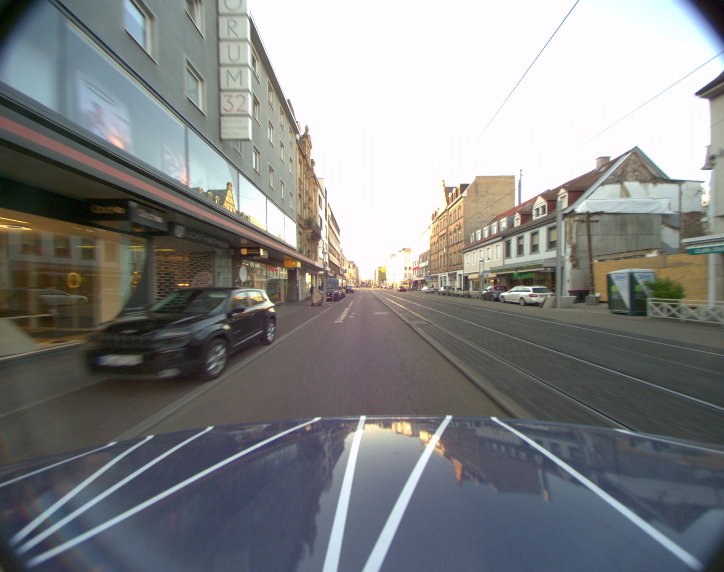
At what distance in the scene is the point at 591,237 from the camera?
20.0 metres

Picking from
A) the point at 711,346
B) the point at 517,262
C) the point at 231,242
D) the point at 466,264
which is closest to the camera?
the point at 711,346

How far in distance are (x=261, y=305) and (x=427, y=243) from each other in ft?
209

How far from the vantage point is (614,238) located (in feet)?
65.8

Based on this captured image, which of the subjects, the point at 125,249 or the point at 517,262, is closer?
the point at 125,249

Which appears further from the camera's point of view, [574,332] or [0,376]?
[574,332]

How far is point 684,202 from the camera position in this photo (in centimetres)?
2035

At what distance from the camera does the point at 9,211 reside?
472 centimetres

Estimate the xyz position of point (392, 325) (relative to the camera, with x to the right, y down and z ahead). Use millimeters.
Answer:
(1181, 1501, 10310)

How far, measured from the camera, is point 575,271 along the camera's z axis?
66.0 feet

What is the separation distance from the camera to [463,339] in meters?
7.32

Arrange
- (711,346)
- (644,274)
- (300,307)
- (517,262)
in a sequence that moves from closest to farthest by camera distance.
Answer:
1. (711,346)
2. (644,274)
3. (300,307)
4. (517,262)

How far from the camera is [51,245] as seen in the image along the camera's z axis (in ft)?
26.7

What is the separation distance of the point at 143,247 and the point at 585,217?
27.8 meters

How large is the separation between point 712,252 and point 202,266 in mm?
21391

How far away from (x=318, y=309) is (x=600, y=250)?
882 inches

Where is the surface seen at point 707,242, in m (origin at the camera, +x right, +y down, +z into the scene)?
(14.85, -2.01, 10.97)

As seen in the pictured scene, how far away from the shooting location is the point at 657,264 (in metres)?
14.3

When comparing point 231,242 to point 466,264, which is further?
point 466,264

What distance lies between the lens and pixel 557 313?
15.0 m

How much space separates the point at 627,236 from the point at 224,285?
1131 inches

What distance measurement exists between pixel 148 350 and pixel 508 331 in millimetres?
9156

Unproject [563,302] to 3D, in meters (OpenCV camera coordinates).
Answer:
(13.43, 0.93, 17.05)
